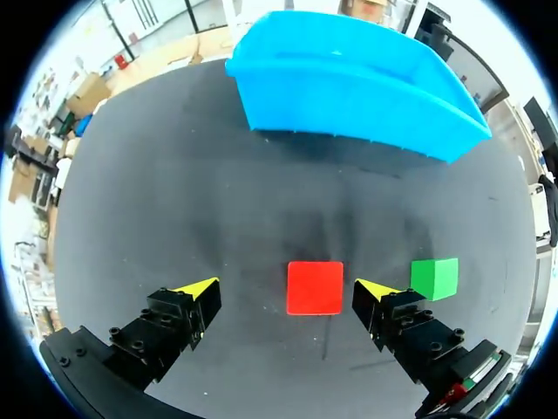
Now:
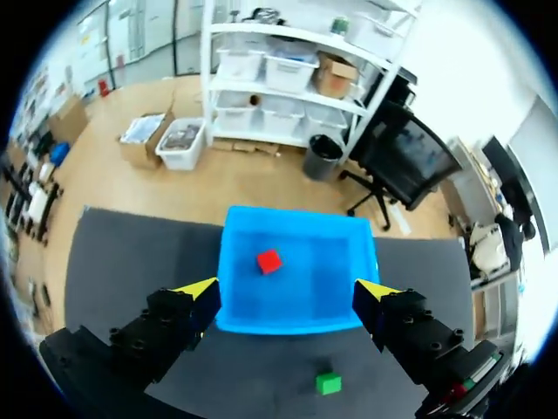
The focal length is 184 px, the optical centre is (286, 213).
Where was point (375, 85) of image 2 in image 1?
[408, 18]
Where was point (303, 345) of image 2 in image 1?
[390, 182]
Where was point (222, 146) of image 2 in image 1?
hidden
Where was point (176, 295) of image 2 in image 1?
on the gripper
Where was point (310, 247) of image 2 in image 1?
[371, 70]
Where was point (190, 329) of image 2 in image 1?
on the gripper
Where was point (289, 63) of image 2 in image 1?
out of view
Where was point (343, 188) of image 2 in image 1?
hidden
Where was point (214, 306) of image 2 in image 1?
on the gripper
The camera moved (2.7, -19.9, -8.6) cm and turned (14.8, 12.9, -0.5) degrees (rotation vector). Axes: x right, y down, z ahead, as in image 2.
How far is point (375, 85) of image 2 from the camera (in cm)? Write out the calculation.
In image 1: (408, 18)
Lens distortion: too large to triangulate
Depth by eye ≈ 113.3 cm
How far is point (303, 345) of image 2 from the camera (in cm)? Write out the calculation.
In image 1: (390, 182)
Lens distortion: too large to triangulate
Depth by eye ≈ 24.0 cm
